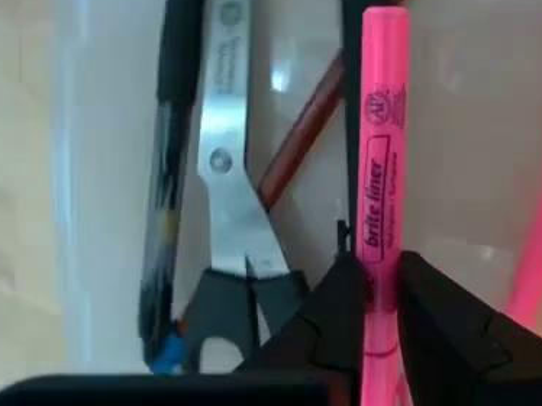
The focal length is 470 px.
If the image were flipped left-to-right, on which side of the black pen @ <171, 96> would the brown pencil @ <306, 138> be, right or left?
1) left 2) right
1)
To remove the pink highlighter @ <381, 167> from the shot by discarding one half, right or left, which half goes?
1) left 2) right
2)
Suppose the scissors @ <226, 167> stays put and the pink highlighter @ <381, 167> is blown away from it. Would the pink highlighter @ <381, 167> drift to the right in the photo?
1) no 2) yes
2)
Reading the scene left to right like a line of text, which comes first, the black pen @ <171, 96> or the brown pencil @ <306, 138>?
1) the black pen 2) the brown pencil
1)
